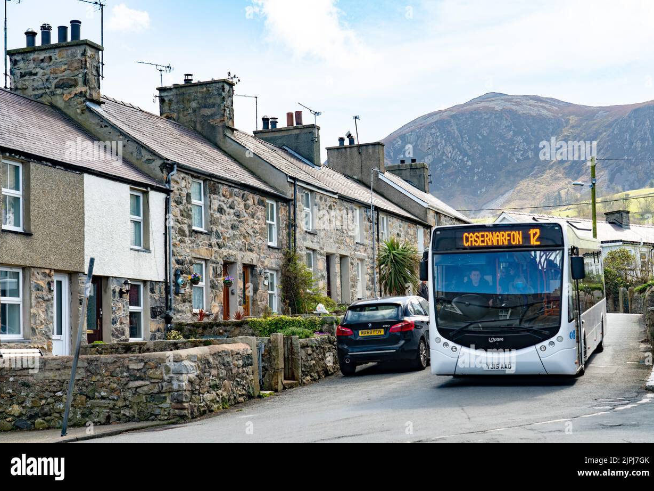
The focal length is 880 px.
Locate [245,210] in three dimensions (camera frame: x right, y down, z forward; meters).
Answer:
(-2.57, -1.11, 27.54)

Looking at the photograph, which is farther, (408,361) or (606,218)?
(606,218)

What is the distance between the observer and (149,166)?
79.5 feet

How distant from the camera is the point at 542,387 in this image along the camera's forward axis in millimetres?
16003

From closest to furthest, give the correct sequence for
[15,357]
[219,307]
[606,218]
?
1. [15,357]
2. [219,307]
3. [606,218]

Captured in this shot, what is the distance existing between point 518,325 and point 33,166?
11.1m

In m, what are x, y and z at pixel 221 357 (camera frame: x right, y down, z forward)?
(-1.91, 2.04, 15.99)

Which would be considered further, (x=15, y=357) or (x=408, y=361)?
(x=408, y=361)

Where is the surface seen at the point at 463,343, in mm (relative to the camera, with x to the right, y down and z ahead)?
(2500, 1785, 16070)

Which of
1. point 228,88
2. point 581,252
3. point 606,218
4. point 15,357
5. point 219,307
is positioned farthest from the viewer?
point 606,218

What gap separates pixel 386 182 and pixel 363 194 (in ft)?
19.7

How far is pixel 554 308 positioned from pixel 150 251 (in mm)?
11376

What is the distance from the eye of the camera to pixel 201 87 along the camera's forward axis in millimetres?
31453

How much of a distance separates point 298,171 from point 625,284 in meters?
29.9

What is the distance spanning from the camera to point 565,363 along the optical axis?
15611mm

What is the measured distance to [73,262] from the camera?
20395mm

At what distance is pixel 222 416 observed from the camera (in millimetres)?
14811

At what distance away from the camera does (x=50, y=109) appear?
24667 mm

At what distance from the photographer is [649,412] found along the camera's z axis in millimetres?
12118

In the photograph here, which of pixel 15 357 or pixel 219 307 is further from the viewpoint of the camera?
pixel 219 307

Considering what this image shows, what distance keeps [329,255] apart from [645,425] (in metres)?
24.1

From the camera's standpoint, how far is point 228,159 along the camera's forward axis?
30.2m
